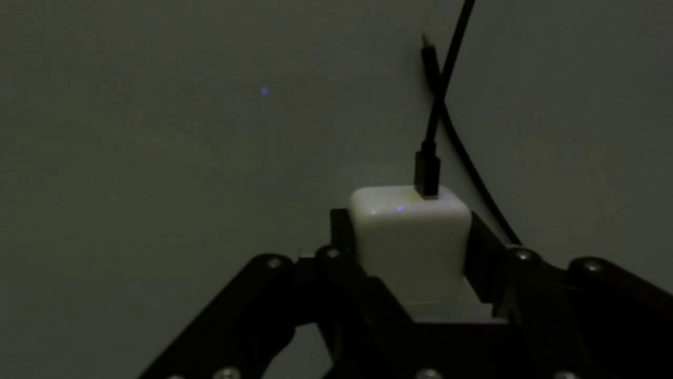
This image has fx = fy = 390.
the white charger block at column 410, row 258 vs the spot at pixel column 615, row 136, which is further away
spot at pixel column 615, row 136
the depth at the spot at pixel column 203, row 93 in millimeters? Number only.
173
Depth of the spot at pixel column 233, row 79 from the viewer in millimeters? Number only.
173
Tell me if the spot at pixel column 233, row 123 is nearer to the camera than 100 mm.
No.
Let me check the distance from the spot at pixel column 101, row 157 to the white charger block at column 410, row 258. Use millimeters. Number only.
146
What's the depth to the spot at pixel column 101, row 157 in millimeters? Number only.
177
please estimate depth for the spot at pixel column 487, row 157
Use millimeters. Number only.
188
